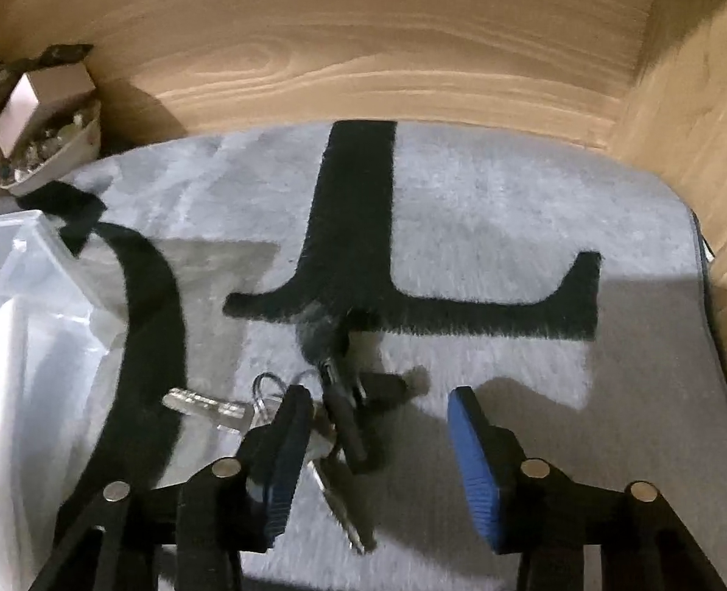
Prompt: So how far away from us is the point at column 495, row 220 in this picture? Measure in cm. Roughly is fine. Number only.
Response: 18

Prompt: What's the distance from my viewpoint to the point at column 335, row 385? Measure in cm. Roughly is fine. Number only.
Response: 13

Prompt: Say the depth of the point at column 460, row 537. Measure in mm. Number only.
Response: 103

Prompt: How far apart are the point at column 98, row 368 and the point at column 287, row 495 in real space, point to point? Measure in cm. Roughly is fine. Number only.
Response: 12

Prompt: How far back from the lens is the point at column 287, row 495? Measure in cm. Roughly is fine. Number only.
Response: 8

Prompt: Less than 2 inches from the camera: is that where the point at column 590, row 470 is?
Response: no

